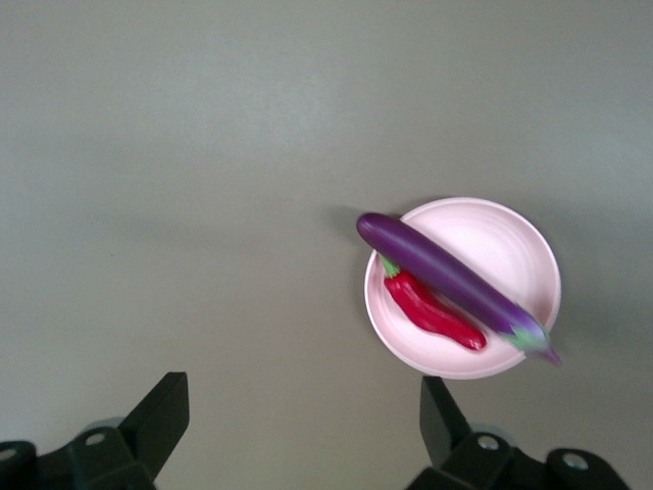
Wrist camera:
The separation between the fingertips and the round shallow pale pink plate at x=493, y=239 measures 32.2cm.
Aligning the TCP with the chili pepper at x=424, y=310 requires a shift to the right.
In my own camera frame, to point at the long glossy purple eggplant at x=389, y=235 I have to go up.
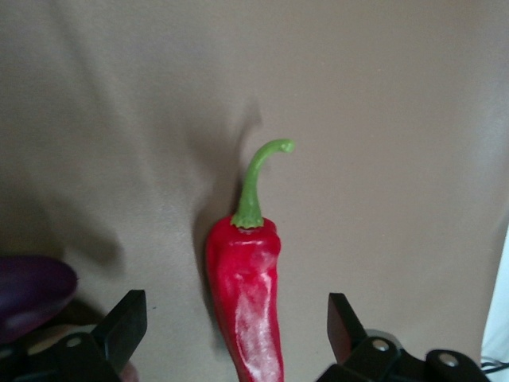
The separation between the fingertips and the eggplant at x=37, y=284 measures 9.2cm.
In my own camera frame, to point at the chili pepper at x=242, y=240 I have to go up.
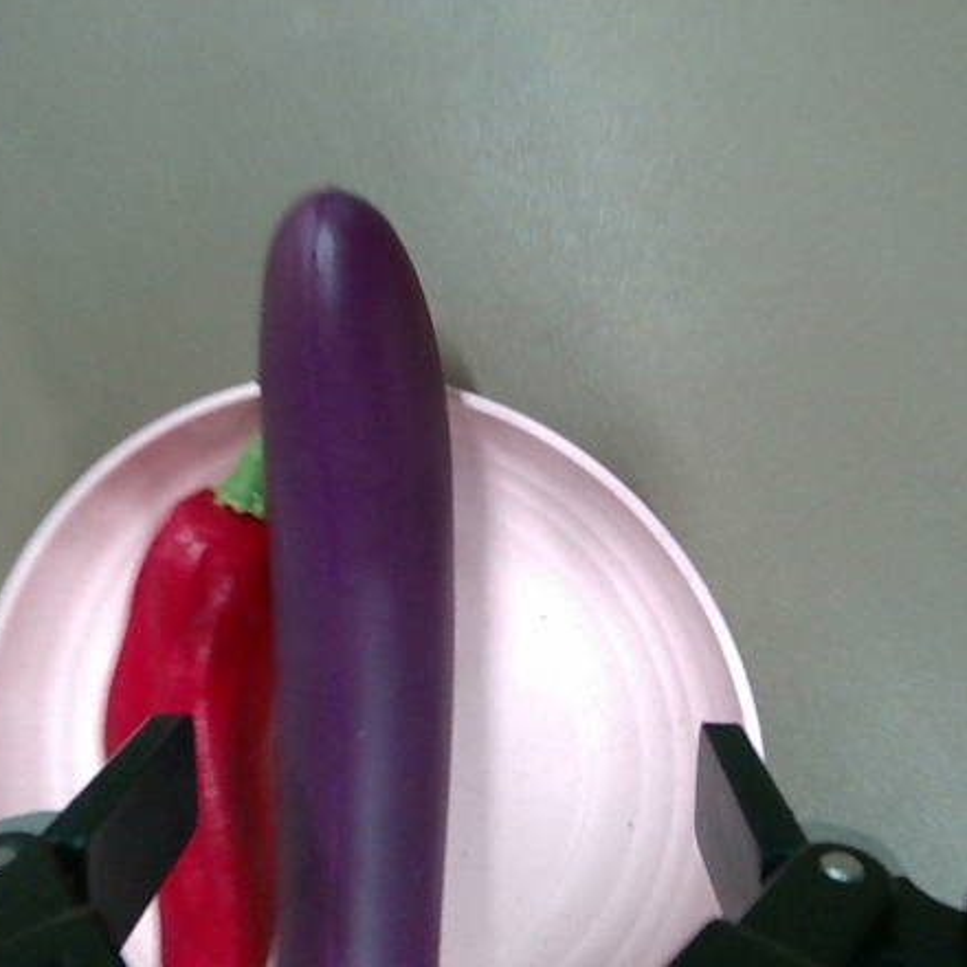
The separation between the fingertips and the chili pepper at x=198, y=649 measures 6.2cm.
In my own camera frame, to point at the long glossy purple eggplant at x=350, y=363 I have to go up.
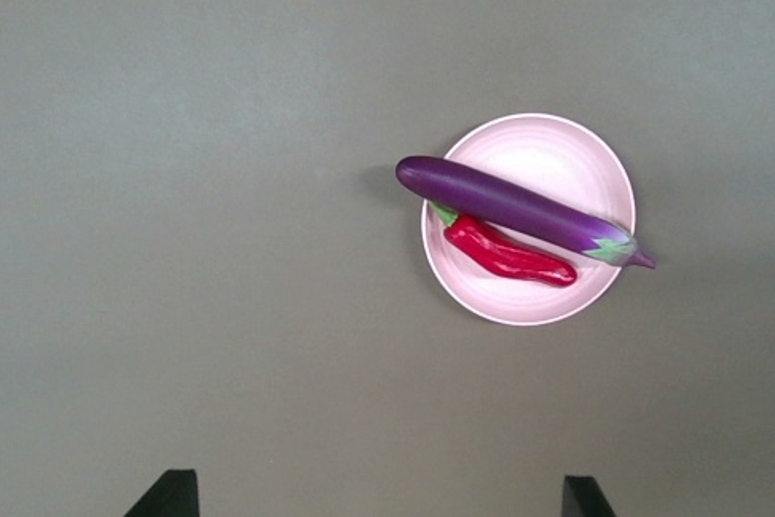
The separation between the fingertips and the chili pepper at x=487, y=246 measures 41.3cm.
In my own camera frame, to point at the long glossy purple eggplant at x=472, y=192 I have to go up.
